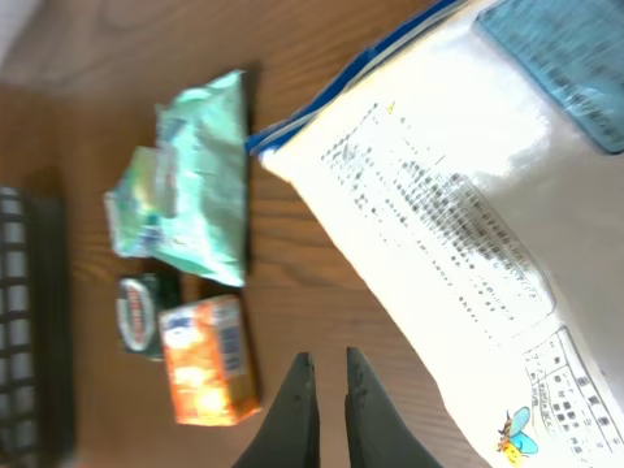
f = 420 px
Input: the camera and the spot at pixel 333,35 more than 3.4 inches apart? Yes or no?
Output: yes
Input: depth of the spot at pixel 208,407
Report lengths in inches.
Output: 9.8 inches
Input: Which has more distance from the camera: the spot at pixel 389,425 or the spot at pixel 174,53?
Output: the spot at pixel 174,53
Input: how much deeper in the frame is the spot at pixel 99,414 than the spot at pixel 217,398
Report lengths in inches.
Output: 7.9 inches
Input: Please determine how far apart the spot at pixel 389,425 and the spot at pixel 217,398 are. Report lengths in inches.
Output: 8.0 inches
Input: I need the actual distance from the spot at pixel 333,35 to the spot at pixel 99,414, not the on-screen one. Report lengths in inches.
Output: 17.2 inches
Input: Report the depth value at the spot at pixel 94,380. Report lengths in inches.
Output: 17.6 inches
